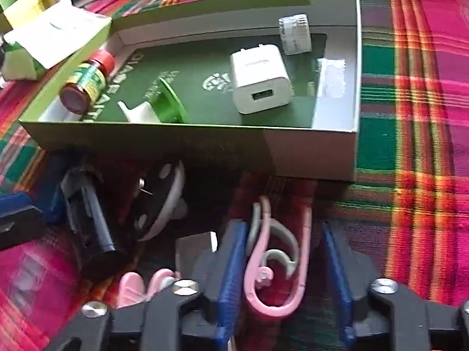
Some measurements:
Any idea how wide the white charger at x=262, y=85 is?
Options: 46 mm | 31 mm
31 mm

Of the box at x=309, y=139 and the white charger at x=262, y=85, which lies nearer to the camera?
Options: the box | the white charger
the box

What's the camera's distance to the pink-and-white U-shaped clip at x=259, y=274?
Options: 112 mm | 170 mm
112 mm

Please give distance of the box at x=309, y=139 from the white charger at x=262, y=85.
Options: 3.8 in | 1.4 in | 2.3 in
2.3 in

